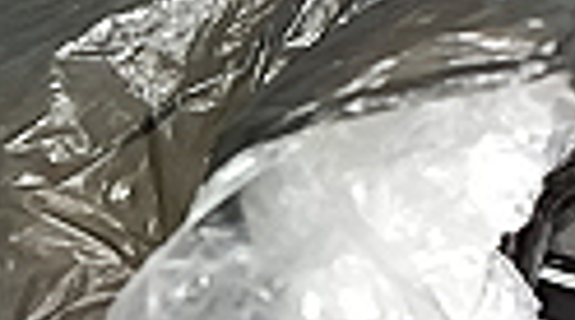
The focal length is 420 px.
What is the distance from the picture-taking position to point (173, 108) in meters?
0.136

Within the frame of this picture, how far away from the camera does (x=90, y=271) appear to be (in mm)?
128

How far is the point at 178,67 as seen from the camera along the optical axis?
134mm

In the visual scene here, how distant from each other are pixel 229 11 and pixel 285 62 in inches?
0.94

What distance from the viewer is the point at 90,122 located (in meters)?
0.128

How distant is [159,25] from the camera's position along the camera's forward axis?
131mm

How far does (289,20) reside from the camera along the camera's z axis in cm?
13.5

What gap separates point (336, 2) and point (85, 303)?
0.400 feet

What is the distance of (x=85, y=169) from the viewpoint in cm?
12.8

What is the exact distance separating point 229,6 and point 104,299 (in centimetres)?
9.9

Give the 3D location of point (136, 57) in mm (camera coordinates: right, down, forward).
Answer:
(-47, -32, 130)

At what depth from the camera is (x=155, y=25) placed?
0.130 m

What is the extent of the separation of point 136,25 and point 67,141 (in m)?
0.042

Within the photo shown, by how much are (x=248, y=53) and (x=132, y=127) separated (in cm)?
4.4

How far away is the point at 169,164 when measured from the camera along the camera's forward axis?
13.8cm

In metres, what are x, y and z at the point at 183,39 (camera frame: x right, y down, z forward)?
(-0.033, -0.038, 0.132)

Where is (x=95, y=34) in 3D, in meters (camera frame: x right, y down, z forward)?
(-0.059, -0.038, 0.127)

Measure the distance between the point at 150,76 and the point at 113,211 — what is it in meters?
0.044
